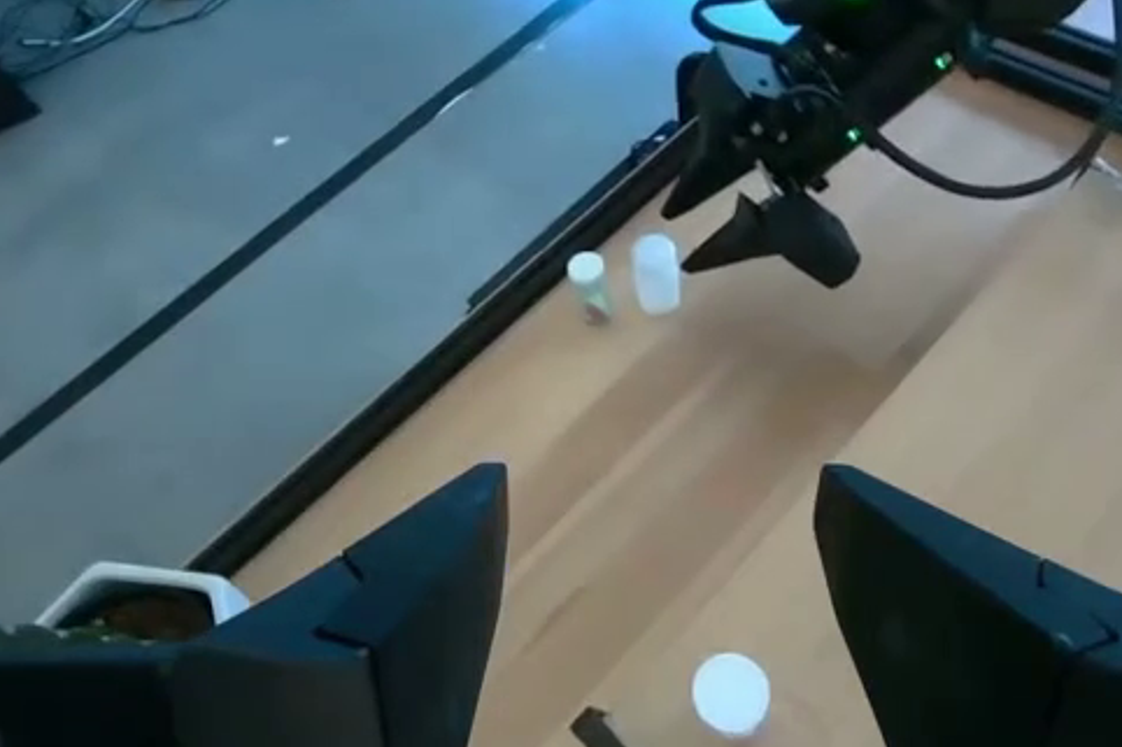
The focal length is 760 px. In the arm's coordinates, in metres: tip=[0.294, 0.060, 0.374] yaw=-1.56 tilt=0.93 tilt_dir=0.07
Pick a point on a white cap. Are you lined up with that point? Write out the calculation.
White cap: pixel (732, 685)
Where the gripper would land, going straight down: (669, 744)
Error right in the image: about 0.022 m
Error up in the image: about 0.011 m
Image right, in the arm's axes = (cos(yaw), sin(yaw)) = (cos(-1.56), sin(-1.56)) = (0.011, -1.000)
Image up, in the arm's axes = (-sin(yaw), cos(yaw)) = (1.000, 0.011)
Move = error right * image right + error up * image up = 0.022 * (0.011, -1.000) + 0.011 * (1.000, 0.011) = (0.011, -0.022) m
Goal = tip + move = (0.294, 0.060) + (0.011, -0.022) = (0.305, 0.038) m
Length of the move = sqrt(0.011^2 + (-0.022)^2) = 0.025 m
Lined up (within 0.02 m)? 0.025 >= 0.02, so no
